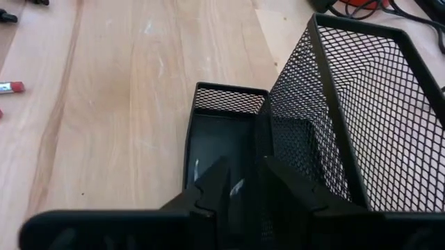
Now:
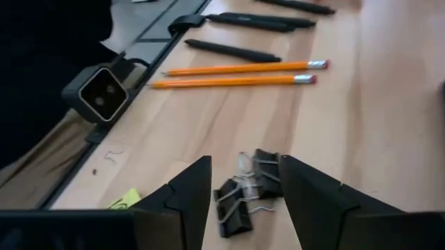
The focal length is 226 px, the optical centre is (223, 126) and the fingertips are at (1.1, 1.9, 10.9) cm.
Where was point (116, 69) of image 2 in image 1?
out of view
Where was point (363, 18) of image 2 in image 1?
[83, 17]
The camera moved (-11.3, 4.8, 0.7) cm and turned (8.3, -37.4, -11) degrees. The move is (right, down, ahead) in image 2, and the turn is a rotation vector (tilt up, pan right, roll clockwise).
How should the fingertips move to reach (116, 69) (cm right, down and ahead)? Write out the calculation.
Match in image 1: out of view, so can't triangulate
Estimated depth ≈ 24.5 cm
Right of the camera = (x − centre x) × depth ÷ focal length = (116 − 223) × 24.5 ÷ 226 = -11.6 cm
Down from the camera = (y − centre y) × depth ÷ focal length = (69 − 126) × 24.5 ÷ 226 = -6.2 cm
Offset = (right, down, depth) − fingertips = (-11.6, -6.2, 24.5) − (1.1, 1.9, 10.9) = (-12.7, -8.1, 13.6) cm
Between the fingers? no
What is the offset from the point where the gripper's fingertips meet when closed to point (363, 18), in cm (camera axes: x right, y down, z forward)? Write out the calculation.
Match in image 1: (83, 17)
Lens distortion: small
Without the rotation = (83, 17) rotated by (-8.3, 37.4, 11) degrees = (263, 59)
Disparity in x = 263 − 363 = -100 px
Pixels from centre = 263 − 223 = 40 px
Depth = (focal length × move right − pixels from centre × move ahead) ÷ disparity = (226 × (-11.3) − 40 × 0.7) ÷ (-100) = (-2553.8 − 28) ÷ (-100) = -2581.8 ÷ (-100) = 25.8 cm
Right of the camera ≈ 16.3 cm
Down from the camera ≈ -12.5 cm
Offset = (right, down, depth) − fingertips = (16.3, -12.5, 25.8) − (1.1, 1.9, 10.9) = (15.2, -14.4, 14.9) cm
Between the fingers? no
